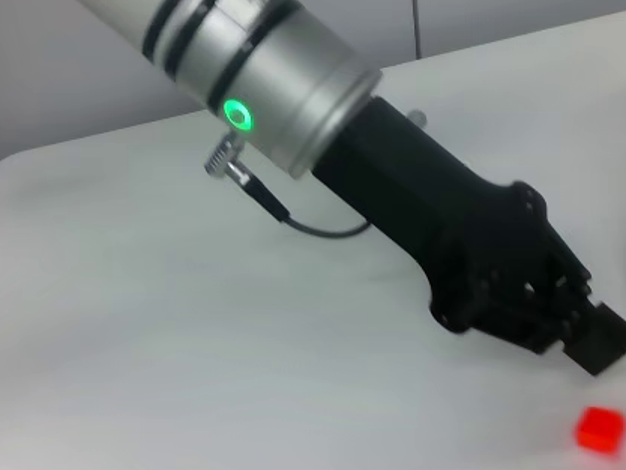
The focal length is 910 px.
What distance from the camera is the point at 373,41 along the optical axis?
665mm

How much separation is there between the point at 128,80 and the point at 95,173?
8.7cm

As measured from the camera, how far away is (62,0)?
0.611 meters

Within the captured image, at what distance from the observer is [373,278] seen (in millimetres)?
478

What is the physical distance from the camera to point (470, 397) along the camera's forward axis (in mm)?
408

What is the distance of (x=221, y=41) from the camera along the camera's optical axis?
0.346 metres

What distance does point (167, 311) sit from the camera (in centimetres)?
48.3

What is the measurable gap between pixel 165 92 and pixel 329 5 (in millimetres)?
133

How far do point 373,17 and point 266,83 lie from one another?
0.326m

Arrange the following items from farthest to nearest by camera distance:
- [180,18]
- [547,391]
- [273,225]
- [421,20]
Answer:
[421,20] > [273,225] > [547,391] > [180,18]

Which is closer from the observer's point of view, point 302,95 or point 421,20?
point 302,95

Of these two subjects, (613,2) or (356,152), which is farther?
(613,2)

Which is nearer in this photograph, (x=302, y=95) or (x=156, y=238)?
(x=302, y=95)

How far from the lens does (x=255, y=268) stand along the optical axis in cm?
50.0

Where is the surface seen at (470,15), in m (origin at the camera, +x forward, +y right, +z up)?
(0.666, 0.114, 0.158)

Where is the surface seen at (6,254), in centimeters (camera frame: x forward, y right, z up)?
(54.6, -18.5, -1.2)

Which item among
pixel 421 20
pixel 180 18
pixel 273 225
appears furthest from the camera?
pixel 421 20

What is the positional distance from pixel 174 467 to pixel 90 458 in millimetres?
42

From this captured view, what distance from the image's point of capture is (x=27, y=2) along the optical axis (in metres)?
0.608

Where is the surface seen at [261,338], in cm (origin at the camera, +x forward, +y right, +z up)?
(45.7, -2.6, -5.2)

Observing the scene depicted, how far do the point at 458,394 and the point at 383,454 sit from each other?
4.6 cm

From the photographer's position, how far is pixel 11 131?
0.662m

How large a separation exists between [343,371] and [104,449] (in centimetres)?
11.6
